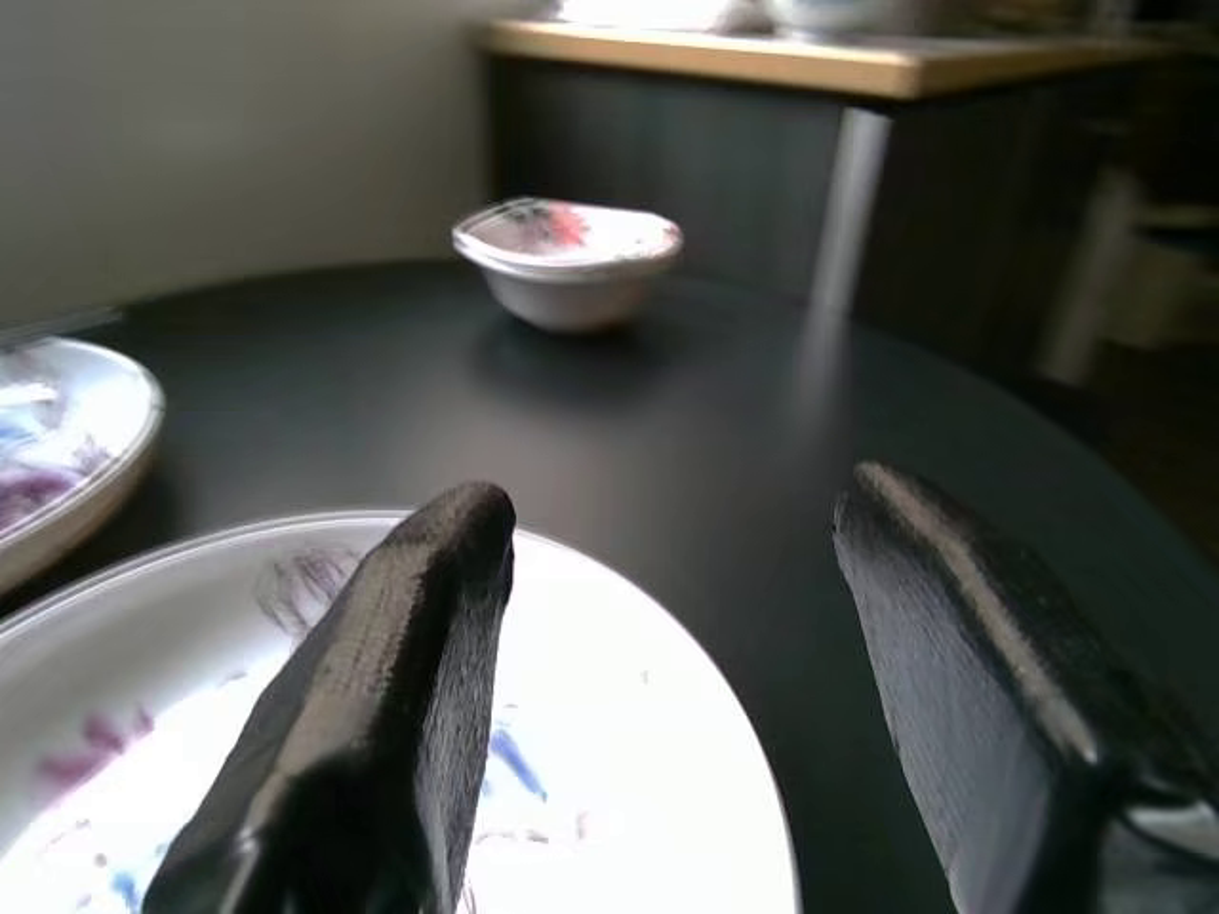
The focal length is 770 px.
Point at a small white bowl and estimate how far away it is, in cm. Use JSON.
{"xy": [574, 267], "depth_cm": 41.4}
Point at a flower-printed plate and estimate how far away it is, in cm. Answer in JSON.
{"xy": [629, 800], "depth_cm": 17.3}
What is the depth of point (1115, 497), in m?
0.311
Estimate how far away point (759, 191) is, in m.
0.557
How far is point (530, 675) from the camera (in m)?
0.201
